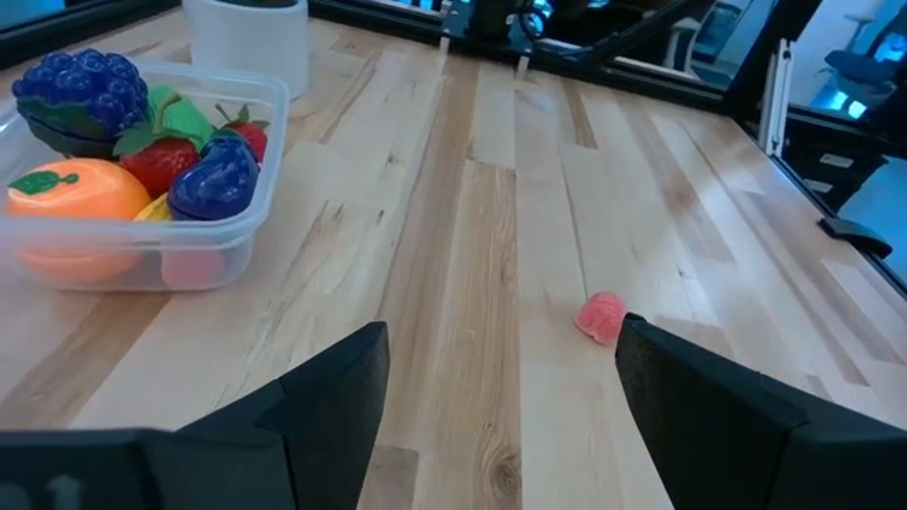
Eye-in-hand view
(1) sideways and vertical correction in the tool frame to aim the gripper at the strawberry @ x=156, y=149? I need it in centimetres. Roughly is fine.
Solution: left 16, up 3
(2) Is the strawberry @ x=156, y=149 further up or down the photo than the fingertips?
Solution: Up
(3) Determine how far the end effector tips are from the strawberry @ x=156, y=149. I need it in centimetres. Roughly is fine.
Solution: 20
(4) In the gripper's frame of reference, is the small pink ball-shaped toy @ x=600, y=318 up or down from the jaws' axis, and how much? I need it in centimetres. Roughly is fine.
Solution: down 6
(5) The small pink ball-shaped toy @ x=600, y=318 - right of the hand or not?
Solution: Yes
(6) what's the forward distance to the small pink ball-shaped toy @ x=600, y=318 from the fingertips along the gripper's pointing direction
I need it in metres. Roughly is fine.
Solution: 0.13
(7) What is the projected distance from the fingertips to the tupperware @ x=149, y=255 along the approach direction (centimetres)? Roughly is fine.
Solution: 9
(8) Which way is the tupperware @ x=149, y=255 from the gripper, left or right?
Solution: left
